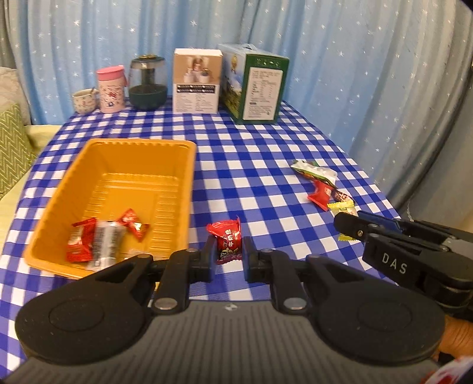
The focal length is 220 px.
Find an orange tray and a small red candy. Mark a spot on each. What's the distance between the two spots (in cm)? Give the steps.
Orange tray: pixel (189, 177), depth ≈ 32.2 cm
Small red candy: pixel (227, 241), depth ≈ 14.6 cm
Gap across the image ≈ 7.6 cm
Depth gap = 32.2 − 14.6 = 17.6 cm
Straight-line distance = √(gap across the image² + depth gap²) = √(7.6² + 17.6²) = 19.2 cm
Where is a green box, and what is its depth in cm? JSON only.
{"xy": [260, 86], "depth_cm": 53.9}
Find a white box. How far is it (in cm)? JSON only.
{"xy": [197, 86], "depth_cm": 58.0}
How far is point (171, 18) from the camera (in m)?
0.662
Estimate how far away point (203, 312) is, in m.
0.057
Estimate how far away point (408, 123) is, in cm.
83.4
